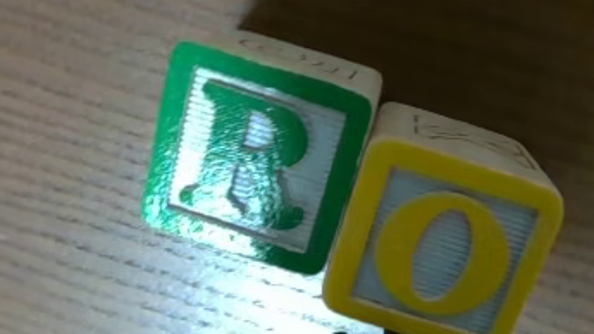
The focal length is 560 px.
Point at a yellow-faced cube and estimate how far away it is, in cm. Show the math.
Pixel: (451, 221)
Edges: (349, 200), (540, 264)
Size in the image = √((540 - 349)² + (264 - 200)²) = 201 px
Real size ≈ 2.9 cm
Depth = focal length · real size / size in the image = 560 · 2.9 / 201 = 8.1 cm
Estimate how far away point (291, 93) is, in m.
0.08
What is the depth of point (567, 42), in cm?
10.2
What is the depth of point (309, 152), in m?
0.08
